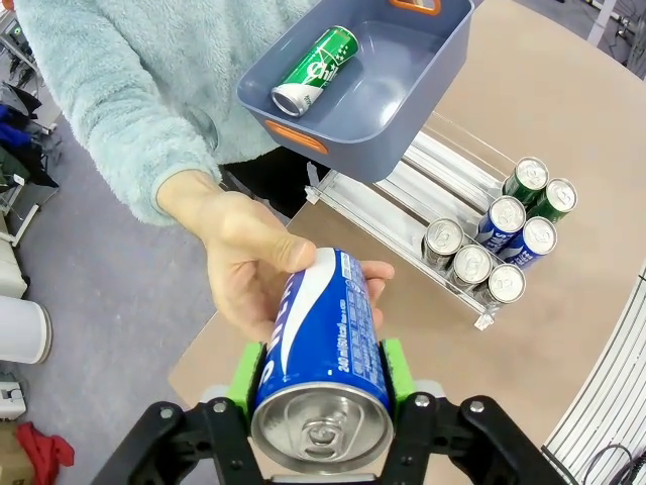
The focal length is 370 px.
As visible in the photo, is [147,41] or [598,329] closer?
[147,41]

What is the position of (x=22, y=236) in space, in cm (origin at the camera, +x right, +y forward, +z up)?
(-217.8, 197.7, 5.8)

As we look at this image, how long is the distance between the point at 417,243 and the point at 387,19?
14.28 inches

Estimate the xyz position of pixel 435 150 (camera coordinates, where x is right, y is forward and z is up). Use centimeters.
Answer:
(20.3, 62.9, 17.4)

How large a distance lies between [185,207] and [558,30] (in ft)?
3.106

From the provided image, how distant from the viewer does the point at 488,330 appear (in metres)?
0.539

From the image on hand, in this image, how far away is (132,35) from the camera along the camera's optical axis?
1.250 ft

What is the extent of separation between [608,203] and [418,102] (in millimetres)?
486

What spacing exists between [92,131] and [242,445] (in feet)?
1.271

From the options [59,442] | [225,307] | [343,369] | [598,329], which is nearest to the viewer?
[343,369]

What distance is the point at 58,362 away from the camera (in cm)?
164.7

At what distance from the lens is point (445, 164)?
0.619 metres

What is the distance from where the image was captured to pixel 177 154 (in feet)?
1.007

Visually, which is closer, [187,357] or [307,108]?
[307,108]

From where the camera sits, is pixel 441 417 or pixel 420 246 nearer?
pixel 441 417

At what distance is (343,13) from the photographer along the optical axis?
0.448 metres

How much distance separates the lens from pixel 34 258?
1.894 metres

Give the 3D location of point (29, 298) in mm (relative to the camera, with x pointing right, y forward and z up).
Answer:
(-1940, 1813, -353)

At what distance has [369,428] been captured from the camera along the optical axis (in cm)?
11.1

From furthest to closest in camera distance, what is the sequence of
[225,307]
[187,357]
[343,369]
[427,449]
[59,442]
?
[59,442] > [187,357] > [225,307] > [343,369] > [427,449]

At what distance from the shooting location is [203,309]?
1585 mm

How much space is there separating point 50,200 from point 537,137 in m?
2.704

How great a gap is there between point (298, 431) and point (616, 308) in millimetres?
656
